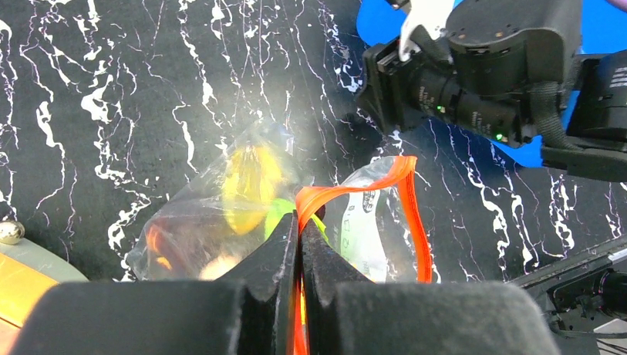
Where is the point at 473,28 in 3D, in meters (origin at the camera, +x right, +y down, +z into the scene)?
(0.100, -0.093, 0.209)

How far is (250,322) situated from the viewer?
40 mm

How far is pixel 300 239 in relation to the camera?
113 mm

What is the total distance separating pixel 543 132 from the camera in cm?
23.1

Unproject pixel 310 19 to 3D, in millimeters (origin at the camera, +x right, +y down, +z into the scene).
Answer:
(-4, -214, 452)

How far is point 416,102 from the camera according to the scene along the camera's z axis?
318mm

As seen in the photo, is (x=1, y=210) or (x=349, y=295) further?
(x=1, y=210)

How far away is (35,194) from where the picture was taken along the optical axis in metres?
0.340

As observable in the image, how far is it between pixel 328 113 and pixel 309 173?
0.277ft

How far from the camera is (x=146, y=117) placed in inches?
14.97

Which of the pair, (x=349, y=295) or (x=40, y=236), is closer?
(x=349, y=295)

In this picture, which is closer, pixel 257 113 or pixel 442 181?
pixel 257 113

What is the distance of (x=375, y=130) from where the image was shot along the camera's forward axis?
1.470ft

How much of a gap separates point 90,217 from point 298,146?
0.246 metres

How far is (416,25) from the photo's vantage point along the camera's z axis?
28.8cm

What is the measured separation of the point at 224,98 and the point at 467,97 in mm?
272

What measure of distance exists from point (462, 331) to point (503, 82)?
23.4cm
